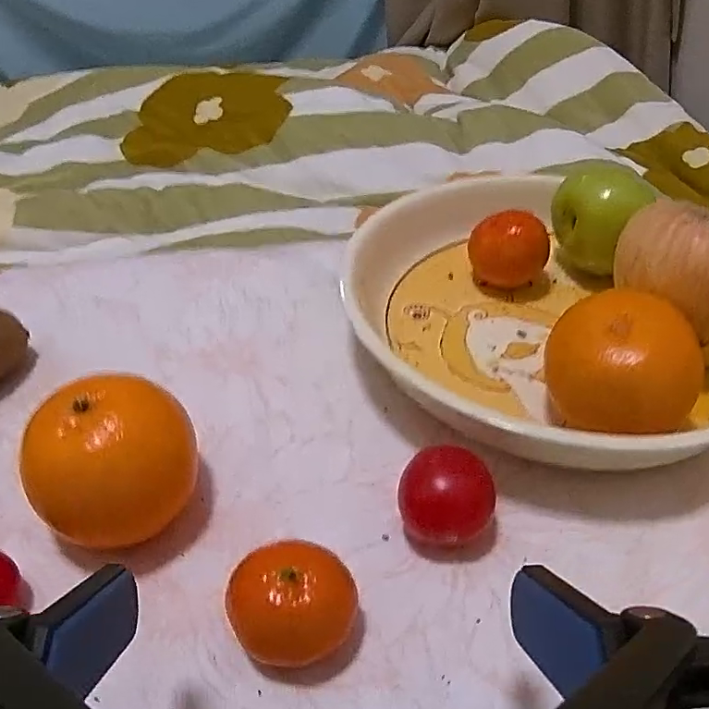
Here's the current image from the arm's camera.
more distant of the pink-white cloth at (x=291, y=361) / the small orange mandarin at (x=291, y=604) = pink-white cloth
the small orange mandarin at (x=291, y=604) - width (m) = 0.037
